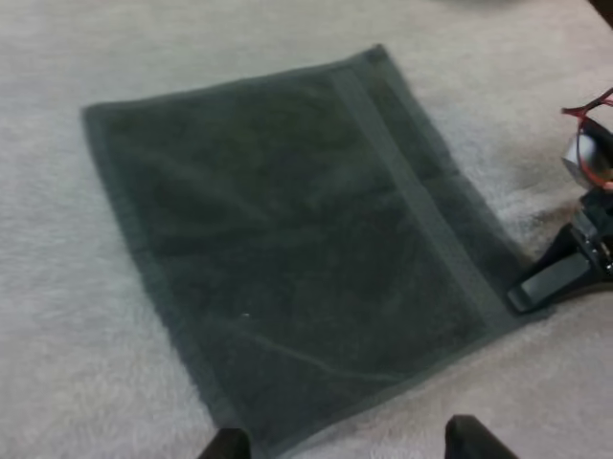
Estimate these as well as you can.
Question: Need to know how much deeper the spot at (225, 86) is than the spot at (38, 163). A rough figure will do. Tell me briefly.
Answer: by 90mm

Question: How far back from the lens is the spot at (63, 229)? A rough figure will do. Tell me briefly.
Answer: Looks like 354mm.

Question: What's the z-distance of the spot at (407, 20) from the camera? A rough figure will do. Tell me briefly.
Answer: About 550mm from the camera.

